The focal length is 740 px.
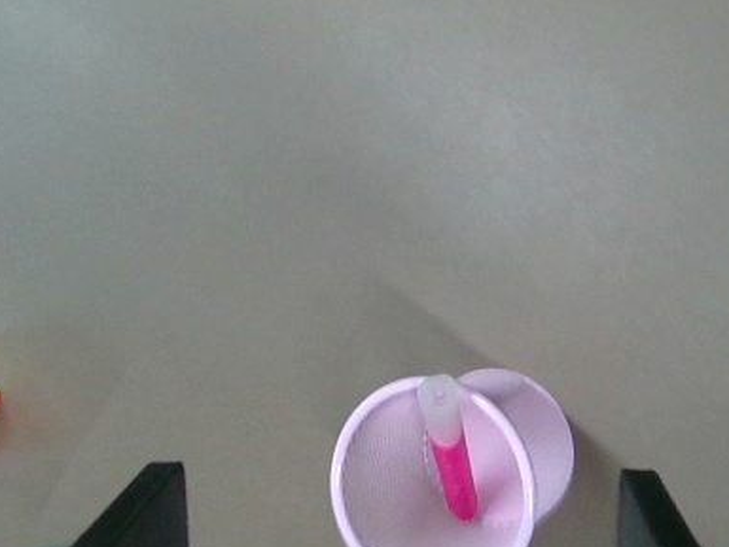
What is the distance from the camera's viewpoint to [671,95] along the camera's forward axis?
0.352 m

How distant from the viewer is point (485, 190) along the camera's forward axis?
39.6 centimetres

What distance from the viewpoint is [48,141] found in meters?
0.550

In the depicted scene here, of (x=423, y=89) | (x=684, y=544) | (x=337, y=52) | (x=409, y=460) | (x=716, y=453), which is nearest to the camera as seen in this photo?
(x=684, y=544)

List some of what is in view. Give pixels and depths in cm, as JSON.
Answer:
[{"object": "pink cup", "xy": [542, 438], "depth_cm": 36.5}, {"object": "pink marker", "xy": [453, 470], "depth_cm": 32.8}]

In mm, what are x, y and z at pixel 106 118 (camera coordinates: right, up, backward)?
(-177, 108, -525)

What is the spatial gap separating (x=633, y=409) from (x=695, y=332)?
0.049 metres

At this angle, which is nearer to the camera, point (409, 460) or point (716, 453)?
point (716, 453)

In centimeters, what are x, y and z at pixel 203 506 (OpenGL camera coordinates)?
(-9.8, -14.3, -47.3)

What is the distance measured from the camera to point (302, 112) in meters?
0.453

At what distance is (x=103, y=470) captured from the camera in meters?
0.511

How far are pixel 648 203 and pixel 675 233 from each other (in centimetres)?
2.0

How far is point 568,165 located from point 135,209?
0.959 feet

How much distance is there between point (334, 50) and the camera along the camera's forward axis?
44.4 centimetres

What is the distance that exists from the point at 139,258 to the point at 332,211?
148 millimetres

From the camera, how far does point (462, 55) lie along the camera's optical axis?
0.405m

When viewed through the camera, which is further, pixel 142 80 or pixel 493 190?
pixel 142 80

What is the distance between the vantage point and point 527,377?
38.1 cm
